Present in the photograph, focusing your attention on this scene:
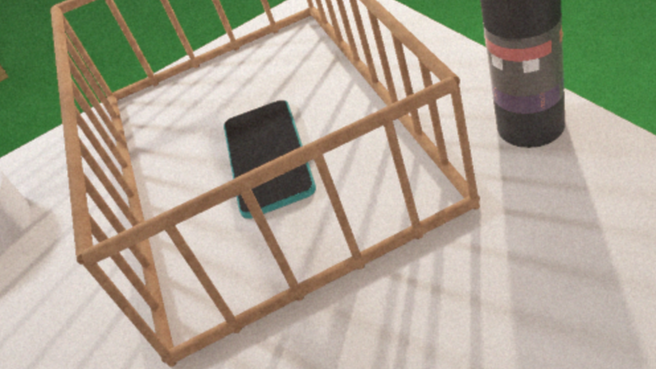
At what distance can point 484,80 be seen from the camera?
2.079ft

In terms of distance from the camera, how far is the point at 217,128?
69.4 centimetres

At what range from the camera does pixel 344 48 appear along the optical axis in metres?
0.716

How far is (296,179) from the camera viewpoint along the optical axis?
0.596 m

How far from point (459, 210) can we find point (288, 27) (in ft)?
1.276

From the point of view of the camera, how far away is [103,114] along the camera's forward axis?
679mm

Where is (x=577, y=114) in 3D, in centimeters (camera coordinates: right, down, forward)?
(22.2, -6.2, 56.8)

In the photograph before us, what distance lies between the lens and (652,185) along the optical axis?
495mm

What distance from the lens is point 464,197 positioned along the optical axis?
1.730 ft

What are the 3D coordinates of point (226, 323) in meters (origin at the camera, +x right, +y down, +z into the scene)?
(-0.075, 0.103, 0.502)

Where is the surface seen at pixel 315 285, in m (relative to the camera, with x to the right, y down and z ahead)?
(-0.009, 0.076, 0.507)

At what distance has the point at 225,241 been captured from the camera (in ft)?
1.897

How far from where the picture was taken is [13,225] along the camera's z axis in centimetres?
65.3

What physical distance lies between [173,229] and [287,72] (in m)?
0.350
